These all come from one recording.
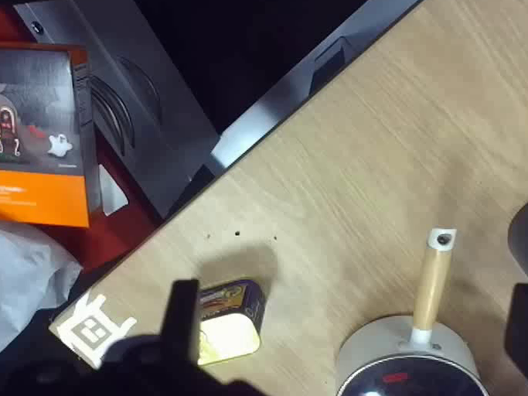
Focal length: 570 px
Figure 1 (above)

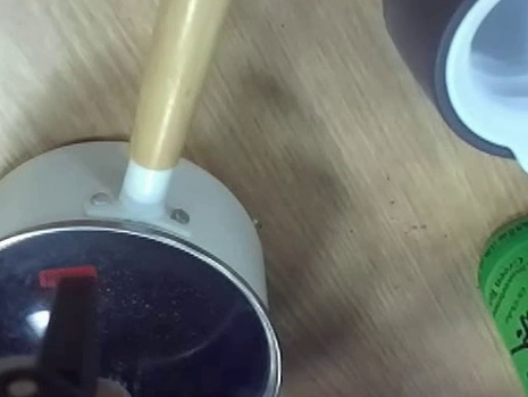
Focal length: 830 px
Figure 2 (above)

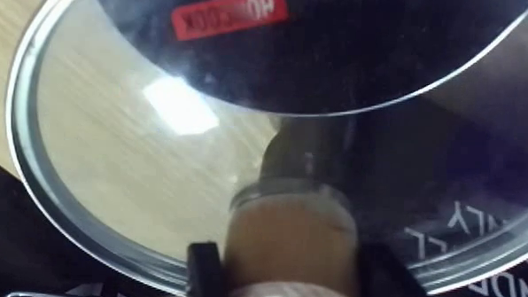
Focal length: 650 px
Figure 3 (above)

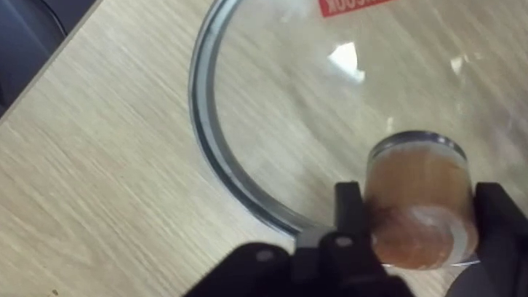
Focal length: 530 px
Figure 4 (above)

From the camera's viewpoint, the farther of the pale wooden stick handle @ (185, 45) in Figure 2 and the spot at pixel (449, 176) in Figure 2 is the spot at pixel (449, 176) in Figure 2.
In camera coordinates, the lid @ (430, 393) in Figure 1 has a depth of 590 millimeters.
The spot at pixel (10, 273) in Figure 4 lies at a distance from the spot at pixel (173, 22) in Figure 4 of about 221 millimeters.
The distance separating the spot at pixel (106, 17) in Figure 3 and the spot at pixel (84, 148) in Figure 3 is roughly 51 millimeters.
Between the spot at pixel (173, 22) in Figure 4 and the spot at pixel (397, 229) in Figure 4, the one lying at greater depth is the spot at pixel (173, 22) in Figure 4.
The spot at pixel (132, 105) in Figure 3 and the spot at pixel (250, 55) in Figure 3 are 38 millimeters apart.
